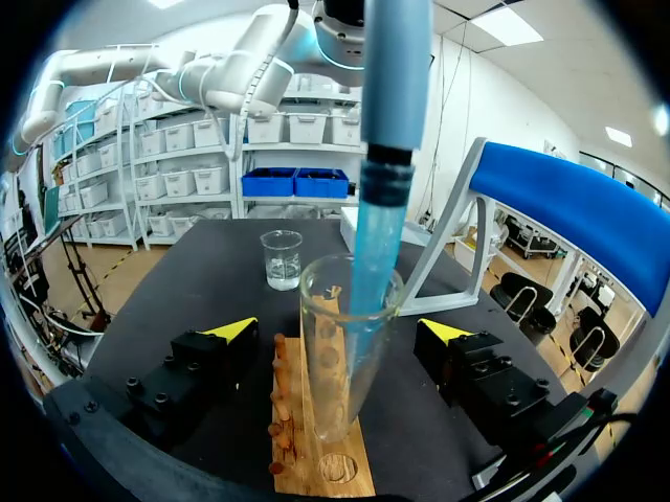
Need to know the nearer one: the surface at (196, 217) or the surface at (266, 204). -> the surface at (196, 217)
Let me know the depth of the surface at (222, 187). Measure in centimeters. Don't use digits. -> one hundred sixty-eight centimetres
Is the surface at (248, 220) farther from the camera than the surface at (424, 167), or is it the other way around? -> the surface at (424, 167)
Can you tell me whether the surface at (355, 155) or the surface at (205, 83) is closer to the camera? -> the surface at (205, 83)
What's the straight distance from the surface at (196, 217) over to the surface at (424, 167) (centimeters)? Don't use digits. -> two hundred forty-one centimetres
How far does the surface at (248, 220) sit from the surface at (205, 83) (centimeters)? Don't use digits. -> forty-four centimetres
